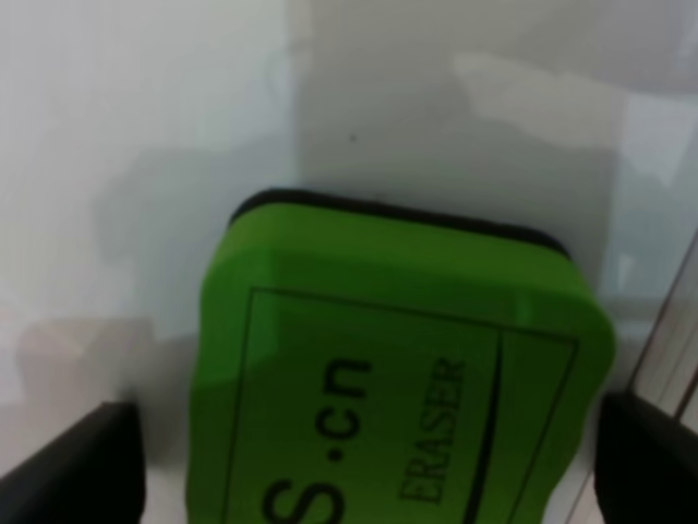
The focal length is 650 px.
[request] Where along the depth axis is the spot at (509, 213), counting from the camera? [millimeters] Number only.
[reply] 100
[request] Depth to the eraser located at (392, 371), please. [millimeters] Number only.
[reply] 90
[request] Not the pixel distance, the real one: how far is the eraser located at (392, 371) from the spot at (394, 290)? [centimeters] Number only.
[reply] 1.3
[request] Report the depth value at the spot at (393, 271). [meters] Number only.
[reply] 0.085
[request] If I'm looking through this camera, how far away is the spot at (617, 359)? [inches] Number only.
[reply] 4.4
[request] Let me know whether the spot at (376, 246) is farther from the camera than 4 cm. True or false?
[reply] true
